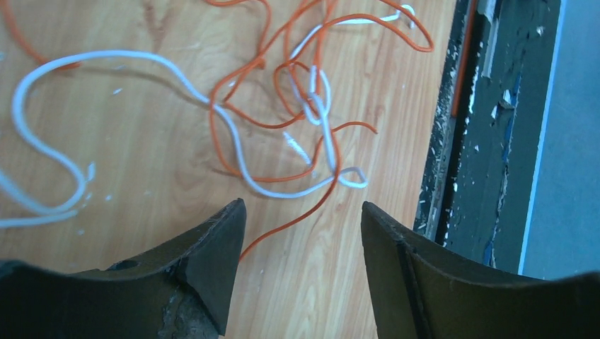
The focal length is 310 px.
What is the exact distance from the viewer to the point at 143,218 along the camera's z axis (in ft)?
0.480

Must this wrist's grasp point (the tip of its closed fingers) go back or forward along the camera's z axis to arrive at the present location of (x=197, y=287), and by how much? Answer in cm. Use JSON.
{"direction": "back", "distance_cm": 6.8}

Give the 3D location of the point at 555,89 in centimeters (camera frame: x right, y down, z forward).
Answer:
(27.4, -9.1, 33.1)

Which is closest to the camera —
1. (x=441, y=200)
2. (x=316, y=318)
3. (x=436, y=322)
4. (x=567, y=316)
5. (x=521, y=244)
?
(x=567, y=316)

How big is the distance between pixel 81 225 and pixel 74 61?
0.235 ft

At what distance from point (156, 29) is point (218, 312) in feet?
0.429

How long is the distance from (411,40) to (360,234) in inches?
5.88

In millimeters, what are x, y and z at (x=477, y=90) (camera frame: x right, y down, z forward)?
(152, -73, 268)

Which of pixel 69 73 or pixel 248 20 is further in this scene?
pixel 248 20

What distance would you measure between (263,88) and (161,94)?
2.11 inches

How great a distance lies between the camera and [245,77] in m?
0.168

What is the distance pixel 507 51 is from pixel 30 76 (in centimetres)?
35.3

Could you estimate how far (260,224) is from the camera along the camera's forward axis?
176 millimetres

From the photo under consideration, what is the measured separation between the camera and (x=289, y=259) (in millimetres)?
186

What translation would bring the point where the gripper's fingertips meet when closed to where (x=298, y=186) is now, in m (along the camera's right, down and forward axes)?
(-0.003, -0.009, 0.038)

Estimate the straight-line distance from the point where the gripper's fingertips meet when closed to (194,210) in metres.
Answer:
0.057

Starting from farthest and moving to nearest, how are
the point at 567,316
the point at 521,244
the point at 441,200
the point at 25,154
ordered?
1. the point at 521,244
2. the point at 441,200
3. the point at 25,154
4. the point at 567,316

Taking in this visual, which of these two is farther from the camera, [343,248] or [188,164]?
[343,248]

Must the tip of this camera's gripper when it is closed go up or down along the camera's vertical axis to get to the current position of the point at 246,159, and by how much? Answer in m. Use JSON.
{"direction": "up", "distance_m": 0.025}

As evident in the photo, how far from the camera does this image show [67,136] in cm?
13.1

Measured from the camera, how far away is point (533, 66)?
0.306 m

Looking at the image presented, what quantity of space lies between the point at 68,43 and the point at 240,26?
79 mm

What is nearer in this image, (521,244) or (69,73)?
(69,73)

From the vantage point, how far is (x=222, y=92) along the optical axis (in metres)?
0.162

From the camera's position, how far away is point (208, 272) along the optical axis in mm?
90

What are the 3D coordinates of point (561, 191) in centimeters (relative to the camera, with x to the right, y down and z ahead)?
(29.3, 2.2, 34.7)

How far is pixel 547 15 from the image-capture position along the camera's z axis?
1.029ft
